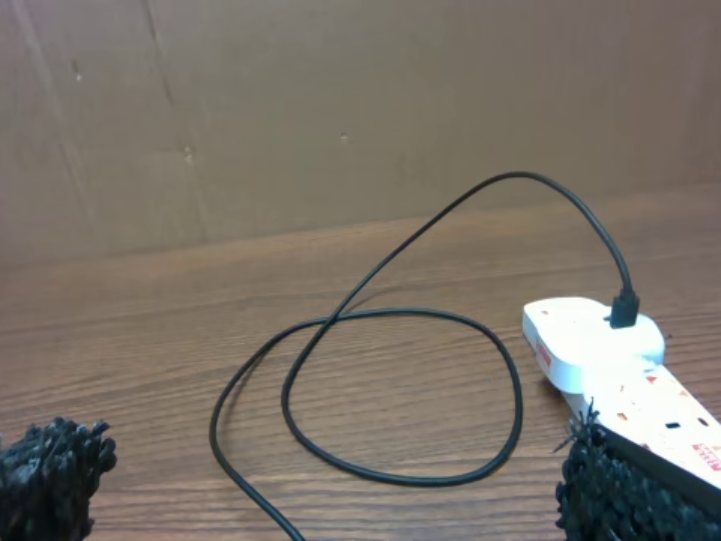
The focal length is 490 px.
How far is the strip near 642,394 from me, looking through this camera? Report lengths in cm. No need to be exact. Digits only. 30
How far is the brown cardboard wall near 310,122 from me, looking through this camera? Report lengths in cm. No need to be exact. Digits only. 58
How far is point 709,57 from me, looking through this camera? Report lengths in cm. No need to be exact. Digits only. 57
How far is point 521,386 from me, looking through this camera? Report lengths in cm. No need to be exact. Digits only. 35
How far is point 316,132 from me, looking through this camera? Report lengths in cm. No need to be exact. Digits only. 58
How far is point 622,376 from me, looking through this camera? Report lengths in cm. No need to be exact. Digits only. 30
